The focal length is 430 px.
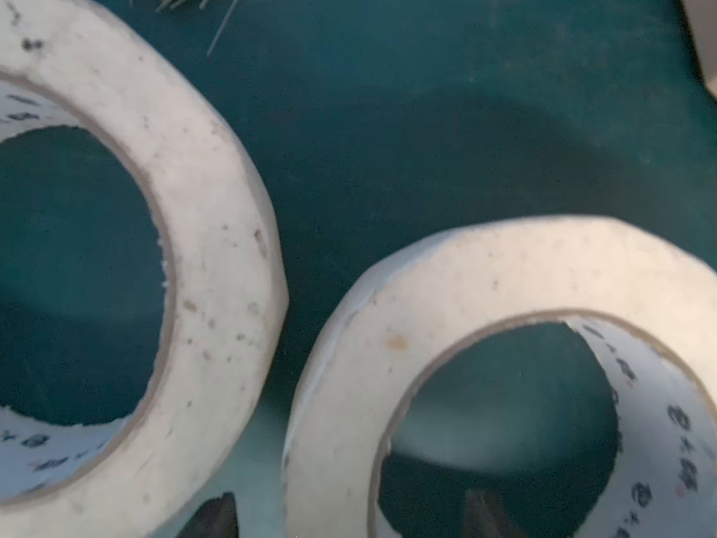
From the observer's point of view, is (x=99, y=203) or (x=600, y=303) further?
(x=99, y=203)

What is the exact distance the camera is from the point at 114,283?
118 mm

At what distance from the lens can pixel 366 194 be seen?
0.394 feet

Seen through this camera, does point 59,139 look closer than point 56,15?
No

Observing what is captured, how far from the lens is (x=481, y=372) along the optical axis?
4.91 inches

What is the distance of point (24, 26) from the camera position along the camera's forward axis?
0.08 metres

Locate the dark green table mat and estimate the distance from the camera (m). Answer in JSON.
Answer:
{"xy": [412, 137], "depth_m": 0.119}

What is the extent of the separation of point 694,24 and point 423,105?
2.79 inches

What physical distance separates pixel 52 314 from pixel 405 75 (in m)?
0.12

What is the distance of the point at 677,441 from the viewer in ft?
0.36

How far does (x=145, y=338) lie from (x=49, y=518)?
0.04 m

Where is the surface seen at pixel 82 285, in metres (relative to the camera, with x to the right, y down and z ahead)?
(-0.076, 0.004, 0.118)

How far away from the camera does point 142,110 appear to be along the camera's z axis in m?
0.09

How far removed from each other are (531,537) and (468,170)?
100 mm

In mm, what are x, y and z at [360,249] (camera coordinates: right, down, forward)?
(0, -5, 121)

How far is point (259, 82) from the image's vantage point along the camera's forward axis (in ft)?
0.38

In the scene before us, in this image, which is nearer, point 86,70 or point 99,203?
point 86,70

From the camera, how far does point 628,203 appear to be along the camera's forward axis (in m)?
0.12
